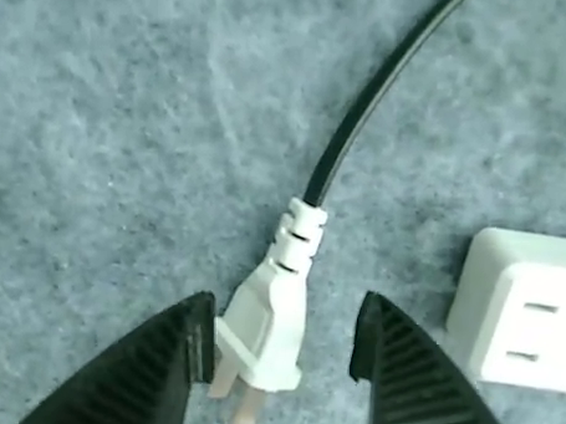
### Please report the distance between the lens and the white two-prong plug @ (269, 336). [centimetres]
12.2

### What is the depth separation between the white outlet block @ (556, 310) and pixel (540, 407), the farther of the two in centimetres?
3.1

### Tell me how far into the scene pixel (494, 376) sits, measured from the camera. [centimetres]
12.3

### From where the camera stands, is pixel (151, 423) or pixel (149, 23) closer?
pixel (151, 423)

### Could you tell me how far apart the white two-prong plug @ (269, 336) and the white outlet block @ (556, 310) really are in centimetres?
5.9

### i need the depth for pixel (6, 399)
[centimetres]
13.9

